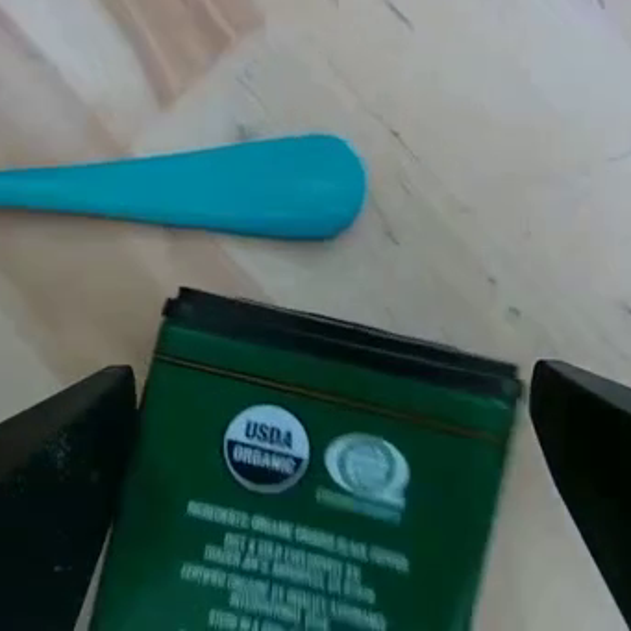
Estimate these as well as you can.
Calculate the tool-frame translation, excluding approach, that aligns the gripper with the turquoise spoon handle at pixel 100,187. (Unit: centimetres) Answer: 5.0 cm to the left; 3.3 cm up.
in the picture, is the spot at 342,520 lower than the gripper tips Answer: Yes.
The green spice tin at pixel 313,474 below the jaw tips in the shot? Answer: Yes.
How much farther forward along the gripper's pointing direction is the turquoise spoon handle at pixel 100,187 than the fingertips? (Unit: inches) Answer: 1.1 in.
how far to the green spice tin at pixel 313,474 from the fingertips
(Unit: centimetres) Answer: 2.1 cm.
